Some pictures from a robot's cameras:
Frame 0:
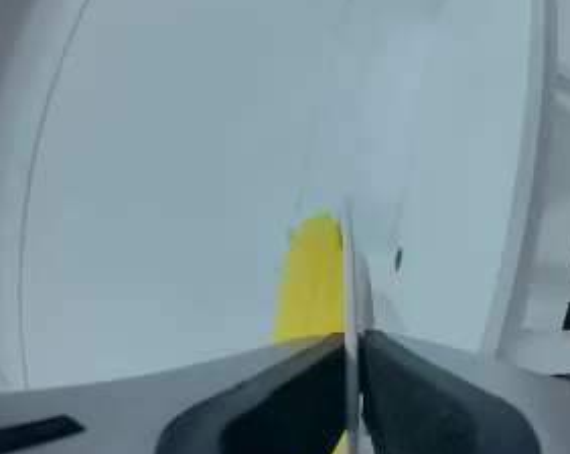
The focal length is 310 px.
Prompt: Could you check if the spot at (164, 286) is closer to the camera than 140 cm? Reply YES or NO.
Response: YES

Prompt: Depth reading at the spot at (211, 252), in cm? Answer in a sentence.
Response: The spot at (211, 252) has a depth from the camera of 100.9 cm.

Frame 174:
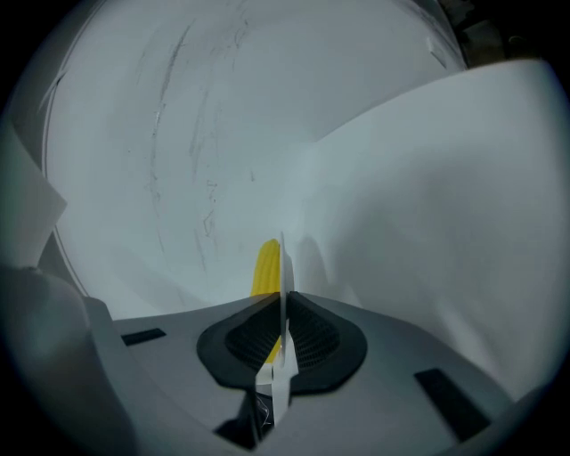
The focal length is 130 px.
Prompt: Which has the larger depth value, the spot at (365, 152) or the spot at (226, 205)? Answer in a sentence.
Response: In terms of distance to the camera, between the spot at (365, 152) and the spot at (226, 205) the larger belongs to the spot at (226, 205).

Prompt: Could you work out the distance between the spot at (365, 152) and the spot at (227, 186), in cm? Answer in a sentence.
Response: The distance of the spot at (365, 152) from the spot at (227, 186) is about 22.0 cm.

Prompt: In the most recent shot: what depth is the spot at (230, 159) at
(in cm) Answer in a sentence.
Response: The camera depth at the spot at (230, 159) is 21.3 cm.

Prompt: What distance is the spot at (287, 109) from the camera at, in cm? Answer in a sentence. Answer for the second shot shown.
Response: The camera is separated from the spot at (287, 109) by 18.9 cm.

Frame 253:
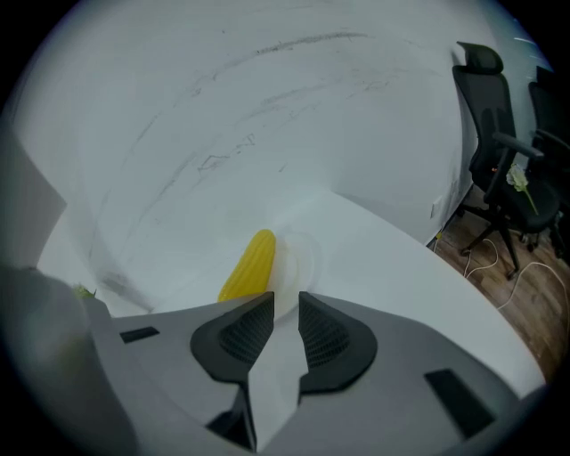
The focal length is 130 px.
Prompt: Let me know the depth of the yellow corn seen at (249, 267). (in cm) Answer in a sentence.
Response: The yellow corn seen at (249, 267) sits 18.2 cm from the camera.

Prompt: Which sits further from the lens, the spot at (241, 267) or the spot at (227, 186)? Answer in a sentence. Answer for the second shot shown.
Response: Of the spot at (227, 186) and the spot at (241, 267), the one sitting further away is the spot at (241, 267).

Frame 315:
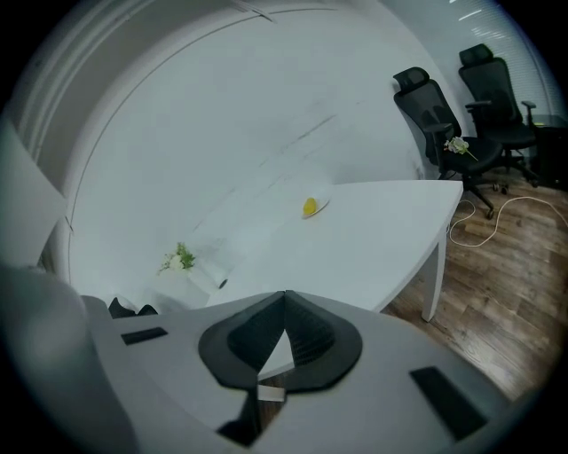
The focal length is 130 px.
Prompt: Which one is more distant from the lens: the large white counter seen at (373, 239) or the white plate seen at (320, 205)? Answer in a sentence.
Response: Of the large white counter seen at (373, 239) and the white plate seen at (320, 205), the camera is farther from the white plate.

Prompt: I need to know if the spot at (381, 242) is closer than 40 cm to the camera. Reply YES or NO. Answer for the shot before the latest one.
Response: YES

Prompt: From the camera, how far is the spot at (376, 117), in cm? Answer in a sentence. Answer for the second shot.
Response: The picture puts the spot at (376, 117) at a depth of 8.2 cm.

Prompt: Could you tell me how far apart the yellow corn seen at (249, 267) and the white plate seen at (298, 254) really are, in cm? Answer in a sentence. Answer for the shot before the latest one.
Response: The yellow corn seen at (249, 267) and the white plate seen at (298, 254) are 8.6 cm apart.

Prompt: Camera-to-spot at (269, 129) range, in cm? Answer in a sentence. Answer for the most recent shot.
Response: The distance between the lens and the spot at (269, 129) is 61.3 cm.

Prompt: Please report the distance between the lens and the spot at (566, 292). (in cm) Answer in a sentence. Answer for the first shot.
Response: The depth of the spot at (566, 292) is 78.9 cm.

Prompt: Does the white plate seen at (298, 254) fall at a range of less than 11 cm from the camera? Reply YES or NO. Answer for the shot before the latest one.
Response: NO

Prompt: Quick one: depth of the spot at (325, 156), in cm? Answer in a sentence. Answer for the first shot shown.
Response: The estimated depth of the spot at (325, 156) from the camera is 92.4 cm.

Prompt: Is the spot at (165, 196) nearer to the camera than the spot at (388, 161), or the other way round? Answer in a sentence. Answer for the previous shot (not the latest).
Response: Of the two, the spot at (388, 161) and the spot at (165, 196), the one nearest the camera is the spot at (165, 196).

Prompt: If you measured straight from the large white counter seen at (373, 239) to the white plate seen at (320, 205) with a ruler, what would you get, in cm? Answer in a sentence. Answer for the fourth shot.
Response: The real-world distance between the large white counter seen at (373, 239) and the white plate seen at (320, 205) is approximately 38.3 cm.

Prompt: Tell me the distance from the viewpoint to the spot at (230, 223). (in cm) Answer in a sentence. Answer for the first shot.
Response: The estimated depth of the spot at (230, 223) from the camera is 99.2 cm.

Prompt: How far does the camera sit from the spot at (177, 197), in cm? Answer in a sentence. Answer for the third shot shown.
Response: The spot at (177, 197) appears at a camera distance of 22.5 cm.

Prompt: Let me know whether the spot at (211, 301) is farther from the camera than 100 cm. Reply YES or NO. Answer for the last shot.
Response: NO

